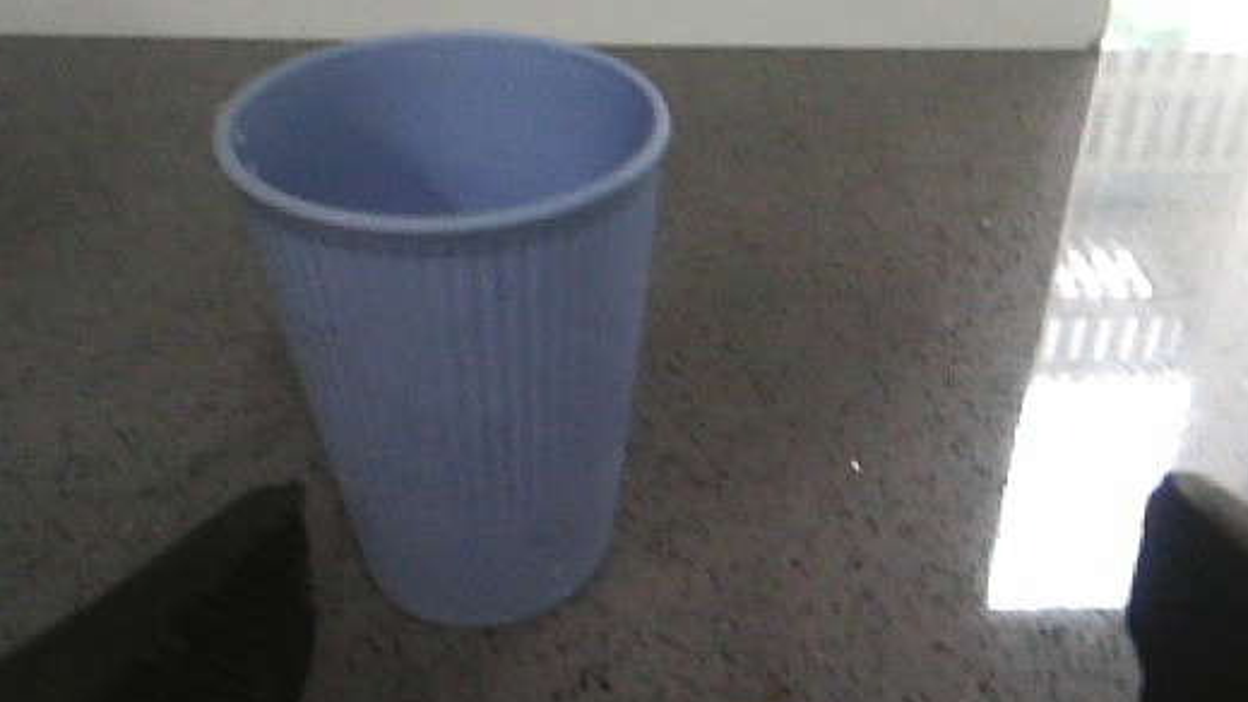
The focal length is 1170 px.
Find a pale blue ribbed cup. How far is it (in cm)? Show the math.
Pixel: (448, 186)
Endpoints: (407, 37), (600, 563)
Size in the image = √((600 - 407)² + (563 - 37)²) = 560 px
Physical size ≈ 12.5 cm
Distance from the camera = focal length · physical size / size in the image = 1170 · 12.5 / 560 = 26.1 cm
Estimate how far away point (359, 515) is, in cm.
24.8
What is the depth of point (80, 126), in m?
0.447
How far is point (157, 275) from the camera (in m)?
0.367
